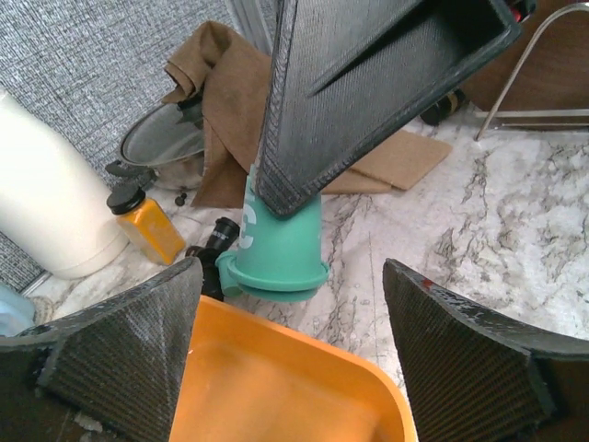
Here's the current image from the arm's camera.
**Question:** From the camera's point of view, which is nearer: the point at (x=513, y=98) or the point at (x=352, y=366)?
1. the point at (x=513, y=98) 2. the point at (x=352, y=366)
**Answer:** 2

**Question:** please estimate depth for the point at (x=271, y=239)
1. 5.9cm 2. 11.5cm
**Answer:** 2

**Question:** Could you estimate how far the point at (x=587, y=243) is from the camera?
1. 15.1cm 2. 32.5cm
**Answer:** 2

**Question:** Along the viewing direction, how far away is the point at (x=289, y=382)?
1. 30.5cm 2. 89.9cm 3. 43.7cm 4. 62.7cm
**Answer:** 1

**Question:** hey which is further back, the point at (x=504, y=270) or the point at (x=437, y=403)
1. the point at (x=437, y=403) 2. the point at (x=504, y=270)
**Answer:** 2

